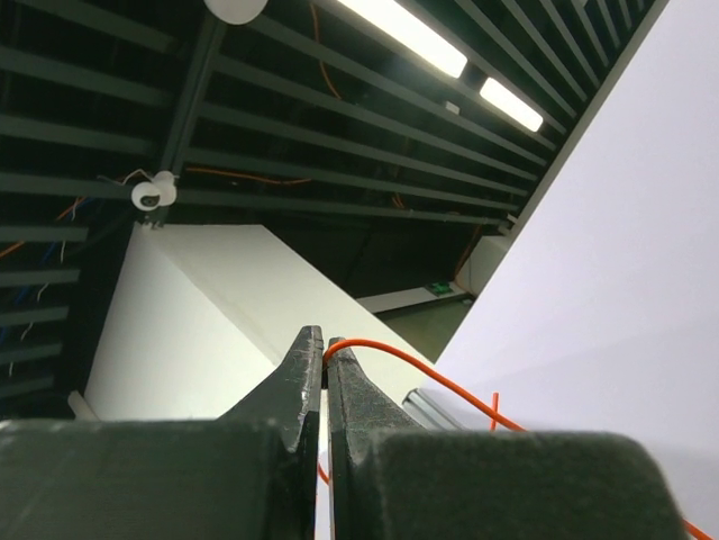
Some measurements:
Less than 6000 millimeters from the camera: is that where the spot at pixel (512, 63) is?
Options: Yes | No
Yes
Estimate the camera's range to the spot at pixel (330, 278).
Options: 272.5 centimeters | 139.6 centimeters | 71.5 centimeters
272.5 centimeters
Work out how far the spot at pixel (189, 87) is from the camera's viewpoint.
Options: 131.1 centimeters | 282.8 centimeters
131.1 centimeters
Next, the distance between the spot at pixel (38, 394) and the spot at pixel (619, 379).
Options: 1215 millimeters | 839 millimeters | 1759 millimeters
1759 millimeters
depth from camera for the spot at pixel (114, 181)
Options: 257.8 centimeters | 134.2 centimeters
134.2 centimeters
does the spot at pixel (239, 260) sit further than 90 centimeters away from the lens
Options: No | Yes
Yes
